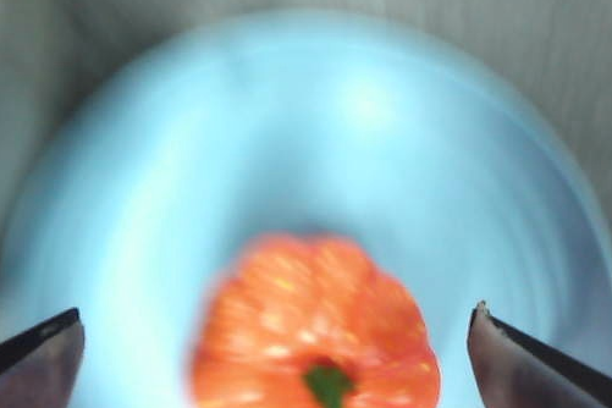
In the wrist camera image, what side-to-side and up-down translation aligns the tool tip with the pumpkin at pixel (307, 354)? (in metres)
right by 0.008 m, down by 0.017 m
fingertips to the plate at pixel (307, 134), forward component along the tool axis only? (in metres)
approximately 0.096 m
Give me the range from the camera to the pumpkin at pixel (307, 354). (in metres)
approximately 0.150 m
